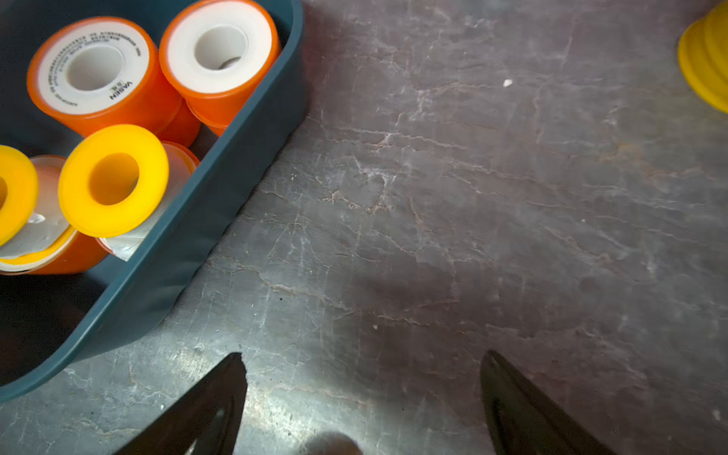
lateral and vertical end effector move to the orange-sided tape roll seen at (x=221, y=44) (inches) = 3.5 to the left, 4.3 up
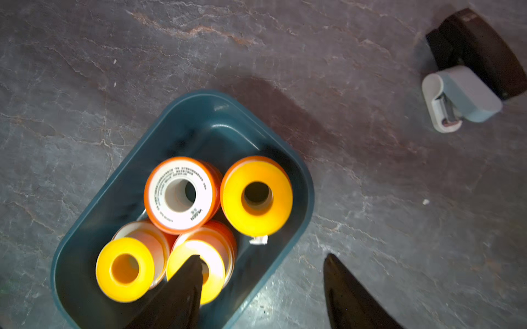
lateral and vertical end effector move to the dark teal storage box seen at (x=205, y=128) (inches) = 2.7 to the left, 0.7 up
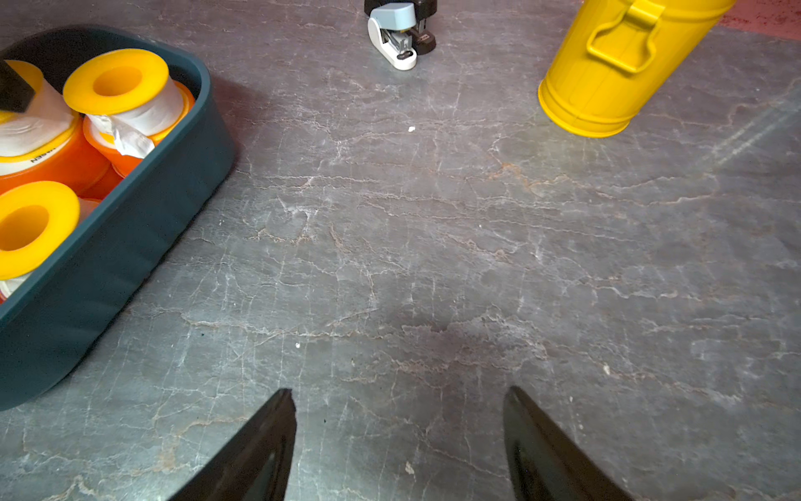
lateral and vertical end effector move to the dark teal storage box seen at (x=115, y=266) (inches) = 6.7 to the left, 0.0 up
